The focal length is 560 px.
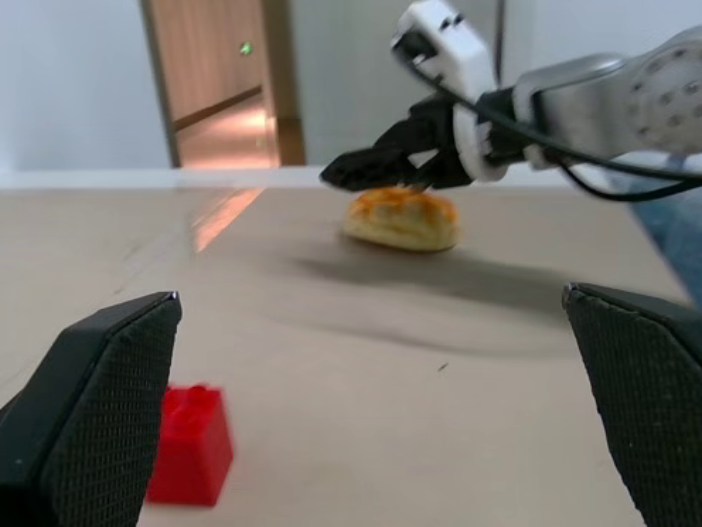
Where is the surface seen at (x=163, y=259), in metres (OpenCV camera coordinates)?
(-0.156, -0.003, 0.457)

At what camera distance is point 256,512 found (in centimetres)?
21.8

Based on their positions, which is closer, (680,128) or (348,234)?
(680,128)

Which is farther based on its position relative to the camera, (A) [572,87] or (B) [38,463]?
(A) [572,87]

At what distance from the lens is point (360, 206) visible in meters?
0.44

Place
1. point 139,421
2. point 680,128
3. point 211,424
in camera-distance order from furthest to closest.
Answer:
point 680,128, point 211,424, point 139,421

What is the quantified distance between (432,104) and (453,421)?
202 millimetres

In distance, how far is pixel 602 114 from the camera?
0.30m

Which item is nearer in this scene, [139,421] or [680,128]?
[139,421]

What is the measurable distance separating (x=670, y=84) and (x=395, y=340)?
19.0 centimetres

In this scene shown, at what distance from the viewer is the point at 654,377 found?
76mm

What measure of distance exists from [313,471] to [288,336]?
0.361ft

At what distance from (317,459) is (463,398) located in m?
0.08

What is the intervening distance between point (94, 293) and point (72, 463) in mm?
382

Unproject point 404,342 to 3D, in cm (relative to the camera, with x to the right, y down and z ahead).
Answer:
(3.0, 4.5, 32.0)

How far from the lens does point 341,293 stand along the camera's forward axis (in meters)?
0.38

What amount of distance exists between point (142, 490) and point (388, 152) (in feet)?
1.09

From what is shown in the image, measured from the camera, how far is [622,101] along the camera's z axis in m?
0.30

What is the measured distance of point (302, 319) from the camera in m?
0.35

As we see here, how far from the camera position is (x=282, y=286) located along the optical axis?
0.39 meters

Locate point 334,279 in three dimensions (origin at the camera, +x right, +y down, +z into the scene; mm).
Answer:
(-12, 11, 399)

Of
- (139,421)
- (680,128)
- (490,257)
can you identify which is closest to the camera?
(139,421)

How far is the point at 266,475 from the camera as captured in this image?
0.23 meters
